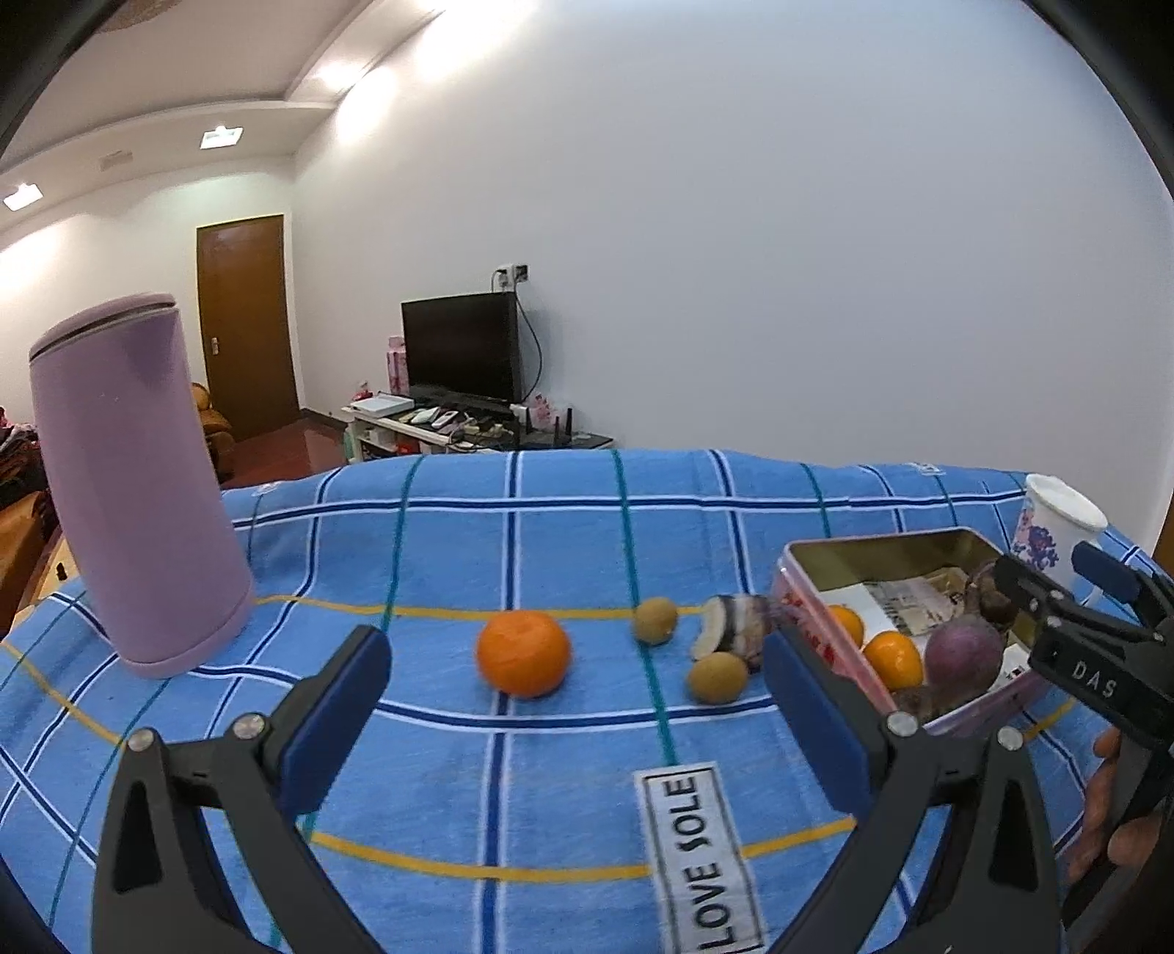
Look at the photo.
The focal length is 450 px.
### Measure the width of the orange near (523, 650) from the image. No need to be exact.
46 millimetres

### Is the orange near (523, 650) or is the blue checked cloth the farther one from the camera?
the orange

